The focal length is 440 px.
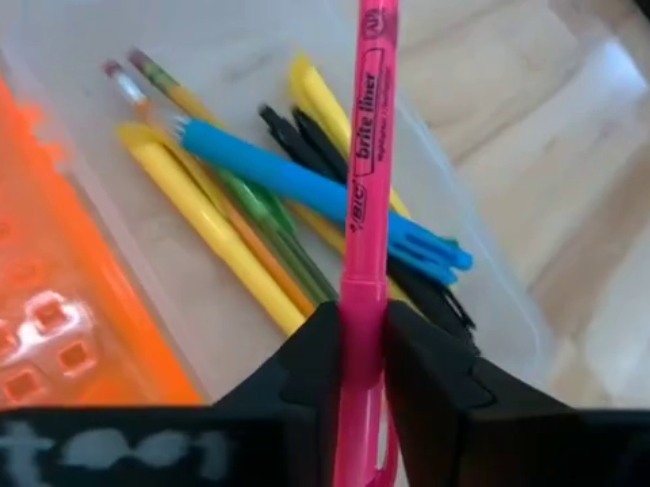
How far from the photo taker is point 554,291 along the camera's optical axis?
0.25 m

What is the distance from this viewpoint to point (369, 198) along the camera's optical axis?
9.6 centimetres

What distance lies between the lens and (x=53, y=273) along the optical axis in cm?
15.4

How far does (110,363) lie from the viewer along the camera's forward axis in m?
0.15

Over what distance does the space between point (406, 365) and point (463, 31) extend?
0.859ft

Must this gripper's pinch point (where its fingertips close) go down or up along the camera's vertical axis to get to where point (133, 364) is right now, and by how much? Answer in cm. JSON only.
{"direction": "down", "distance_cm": 2.3}

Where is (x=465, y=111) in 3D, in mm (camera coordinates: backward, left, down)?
(-259, -83, -78)

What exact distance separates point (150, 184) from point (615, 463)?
0.567ft

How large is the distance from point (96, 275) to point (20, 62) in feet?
0.31

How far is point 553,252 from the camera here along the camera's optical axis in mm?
254

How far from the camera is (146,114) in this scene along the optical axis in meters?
0.18

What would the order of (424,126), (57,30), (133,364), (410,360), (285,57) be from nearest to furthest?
(410,360) < (133,364) < (57,30) < (285,57) < (424,126)

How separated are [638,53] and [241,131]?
1.136ft

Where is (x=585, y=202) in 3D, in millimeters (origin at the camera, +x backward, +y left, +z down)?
(-278, -166, -26)

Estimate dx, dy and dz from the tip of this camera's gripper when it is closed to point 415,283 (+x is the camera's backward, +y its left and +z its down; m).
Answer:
(-0.083, -0.029, -0.003)

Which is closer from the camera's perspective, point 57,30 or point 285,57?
point 57,30

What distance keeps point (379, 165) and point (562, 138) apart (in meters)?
0.24

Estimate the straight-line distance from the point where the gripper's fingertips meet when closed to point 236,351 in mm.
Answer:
79

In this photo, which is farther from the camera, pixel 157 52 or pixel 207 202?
pixel 157 52

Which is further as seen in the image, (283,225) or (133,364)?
(283,225)

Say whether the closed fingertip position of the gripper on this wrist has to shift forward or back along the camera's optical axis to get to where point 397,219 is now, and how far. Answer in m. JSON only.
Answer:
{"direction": "forward", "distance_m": 0.075}

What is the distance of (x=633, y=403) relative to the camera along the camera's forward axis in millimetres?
245

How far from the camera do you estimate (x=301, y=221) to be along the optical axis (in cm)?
19.4

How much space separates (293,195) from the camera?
0.17 meters

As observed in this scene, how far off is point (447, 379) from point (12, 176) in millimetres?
163

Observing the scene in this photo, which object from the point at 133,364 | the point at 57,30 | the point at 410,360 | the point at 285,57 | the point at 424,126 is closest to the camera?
the point at 410,360

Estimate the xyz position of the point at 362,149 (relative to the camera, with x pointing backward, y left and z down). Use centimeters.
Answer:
(-9.7, -0.8, -2.1)
